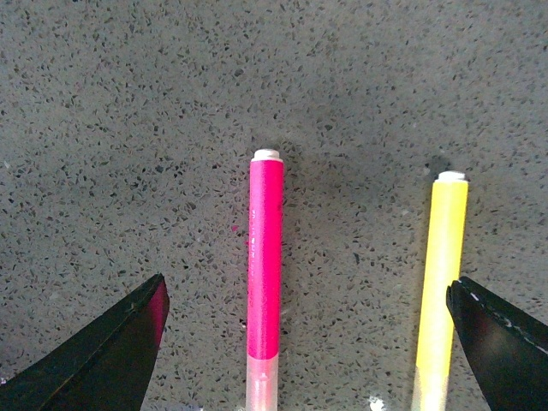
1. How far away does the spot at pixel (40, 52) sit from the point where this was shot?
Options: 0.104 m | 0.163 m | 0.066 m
0.163 m
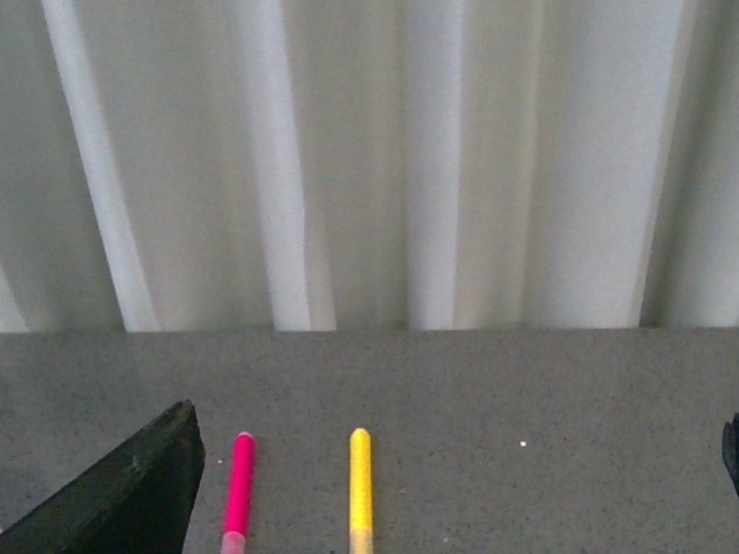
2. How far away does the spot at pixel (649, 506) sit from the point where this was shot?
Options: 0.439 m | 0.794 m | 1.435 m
0.439 m
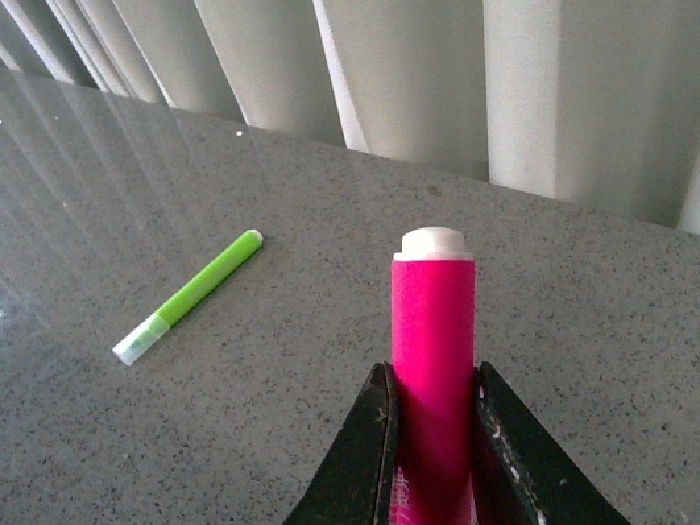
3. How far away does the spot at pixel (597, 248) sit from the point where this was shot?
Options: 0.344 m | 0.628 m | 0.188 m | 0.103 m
0.344 m
